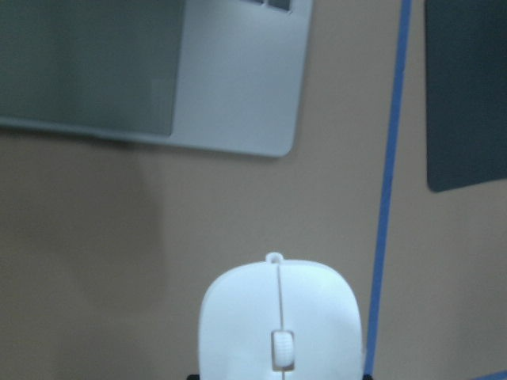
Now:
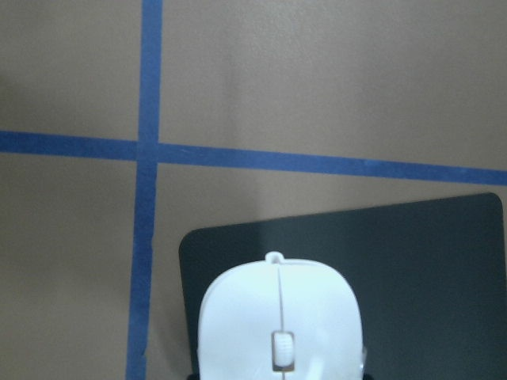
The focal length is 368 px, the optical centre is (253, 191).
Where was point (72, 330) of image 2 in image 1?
[365, 49]
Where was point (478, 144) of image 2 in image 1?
out of view
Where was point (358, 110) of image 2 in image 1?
out of view
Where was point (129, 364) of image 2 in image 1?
[392, 78]
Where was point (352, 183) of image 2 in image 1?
out of view
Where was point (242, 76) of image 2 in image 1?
out of view
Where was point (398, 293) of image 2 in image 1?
out of view
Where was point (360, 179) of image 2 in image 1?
out of view
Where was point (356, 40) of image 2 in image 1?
out of view
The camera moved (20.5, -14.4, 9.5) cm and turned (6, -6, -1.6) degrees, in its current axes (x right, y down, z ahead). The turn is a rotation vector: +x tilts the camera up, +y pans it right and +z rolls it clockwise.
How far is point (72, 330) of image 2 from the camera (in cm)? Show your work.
Match in image 1: (365, 49)
Lens distortion: small
Without the rotation = (365, 49) rotated by (-6, 6, 1.6) degrees = (407, 91)
Shift in x = 407 − 72 = 335 px
Pixels from centre = 407 − 253 = 154 px
Depth = (focal length × move right − pixels from centre × move ahead) ÷ shift = (368 × 20.5 − 154 × 9.5) ÷ 335 = (7544 − 1463) ÷ 335 = 6081 ÷ 335 = 18.2 cm
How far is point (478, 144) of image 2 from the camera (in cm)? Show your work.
Match in image 1: out of view, so can't triangulate
Depth by eye ≈ 23.5 cm
